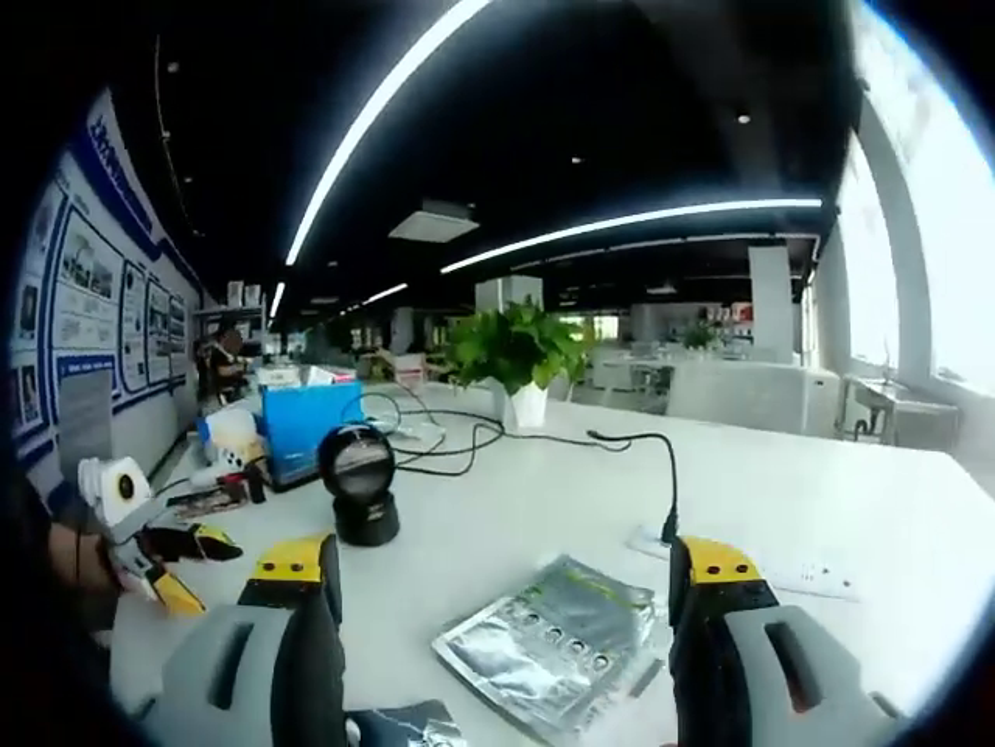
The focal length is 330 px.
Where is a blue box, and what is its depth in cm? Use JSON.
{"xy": [311, 420], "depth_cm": 56.5}
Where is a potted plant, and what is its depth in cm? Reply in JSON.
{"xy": [513, 350], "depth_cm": 74.6}
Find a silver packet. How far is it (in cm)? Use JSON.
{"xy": [544, 638], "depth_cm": 18.6}
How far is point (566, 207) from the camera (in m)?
3.62
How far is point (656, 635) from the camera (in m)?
0.18
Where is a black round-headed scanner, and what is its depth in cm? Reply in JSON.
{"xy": [358, 483], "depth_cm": 31.5}
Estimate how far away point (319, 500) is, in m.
0.41
